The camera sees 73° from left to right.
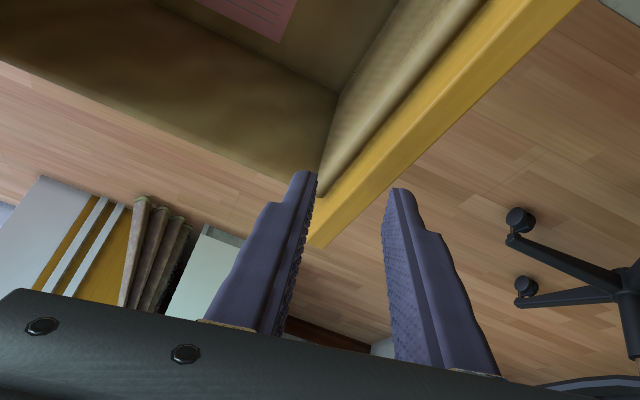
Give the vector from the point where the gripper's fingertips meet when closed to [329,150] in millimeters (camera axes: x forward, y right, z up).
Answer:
(95, -8, 36)

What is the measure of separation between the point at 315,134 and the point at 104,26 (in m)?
0.163

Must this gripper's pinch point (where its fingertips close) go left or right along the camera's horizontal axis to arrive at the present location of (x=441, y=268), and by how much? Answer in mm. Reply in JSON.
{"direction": "right", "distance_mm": 24}

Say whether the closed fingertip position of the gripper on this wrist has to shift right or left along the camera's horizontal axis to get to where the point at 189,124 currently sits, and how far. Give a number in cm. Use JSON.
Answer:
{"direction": "left", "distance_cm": 10.1}

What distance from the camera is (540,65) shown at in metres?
0.718

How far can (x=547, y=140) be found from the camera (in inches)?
33.08

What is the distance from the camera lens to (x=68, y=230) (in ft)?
4.395

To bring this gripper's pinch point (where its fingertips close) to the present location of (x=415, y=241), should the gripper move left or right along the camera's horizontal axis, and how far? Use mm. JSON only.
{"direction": "right", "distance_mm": 19}

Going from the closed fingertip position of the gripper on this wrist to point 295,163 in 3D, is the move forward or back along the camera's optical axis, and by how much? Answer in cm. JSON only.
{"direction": "forward", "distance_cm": 9.6}

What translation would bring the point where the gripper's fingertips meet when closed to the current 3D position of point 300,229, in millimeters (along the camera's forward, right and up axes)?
(-63, -21, -9)

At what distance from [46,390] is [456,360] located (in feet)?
0.254

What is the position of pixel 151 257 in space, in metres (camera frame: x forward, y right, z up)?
(1.299, -0.510, -0.174)

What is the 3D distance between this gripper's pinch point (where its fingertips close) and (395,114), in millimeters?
58

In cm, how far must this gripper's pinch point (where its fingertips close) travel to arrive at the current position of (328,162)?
8.6

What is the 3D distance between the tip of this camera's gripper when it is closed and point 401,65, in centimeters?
7.4

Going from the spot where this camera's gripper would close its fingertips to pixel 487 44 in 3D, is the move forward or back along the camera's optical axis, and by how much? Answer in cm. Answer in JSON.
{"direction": "back", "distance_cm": 4.7}

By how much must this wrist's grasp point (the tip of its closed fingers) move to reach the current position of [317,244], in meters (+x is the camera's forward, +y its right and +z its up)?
(0.102, -0.016, -0.031)

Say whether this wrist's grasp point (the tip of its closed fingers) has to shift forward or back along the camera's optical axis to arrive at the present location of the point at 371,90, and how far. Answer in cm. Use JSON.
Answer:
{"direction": "forward", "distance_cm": 4.8}

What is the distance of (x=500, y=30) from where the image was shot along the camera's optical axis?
0.155 meters

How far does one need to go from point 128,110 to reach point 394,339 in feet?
0.745
